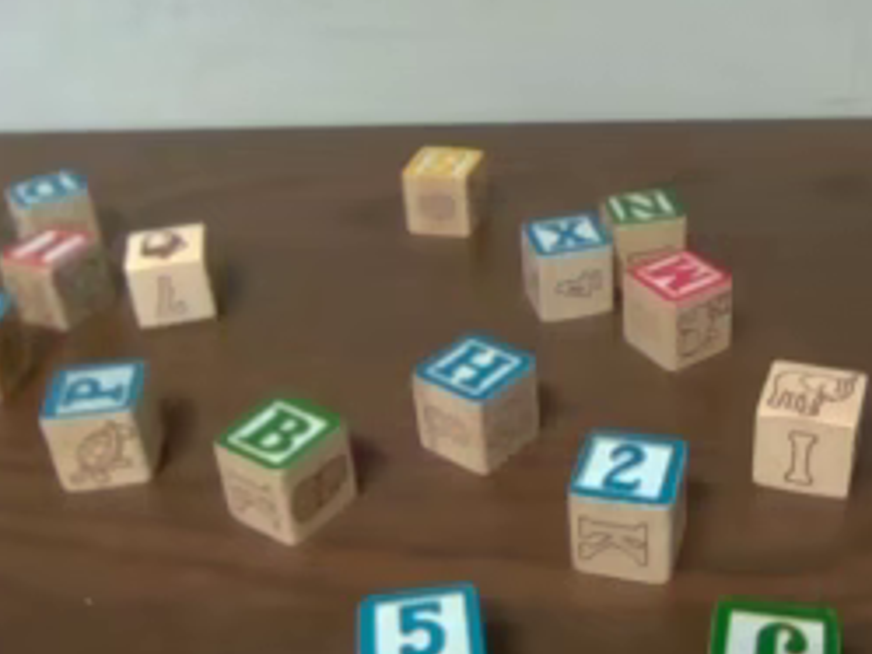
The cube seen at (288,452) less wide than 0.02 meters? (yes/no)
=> no
